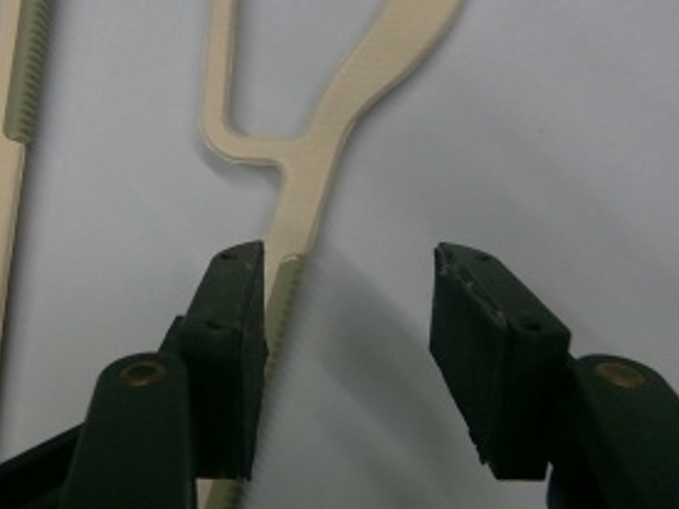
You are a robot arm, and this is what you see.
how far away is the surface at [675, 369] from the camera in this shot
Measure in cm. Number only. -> 13.4
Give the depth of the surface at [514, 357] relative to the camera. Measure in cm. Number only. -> 6.9
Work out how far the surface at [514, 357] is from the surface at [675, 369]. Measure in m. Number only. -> 0.090
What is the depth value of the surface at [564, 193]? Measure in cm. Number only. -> 13.8
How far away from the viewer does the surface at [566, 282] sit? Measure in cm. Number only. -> 13.6
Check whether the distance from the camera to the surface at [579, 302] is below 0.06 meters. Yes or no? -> no
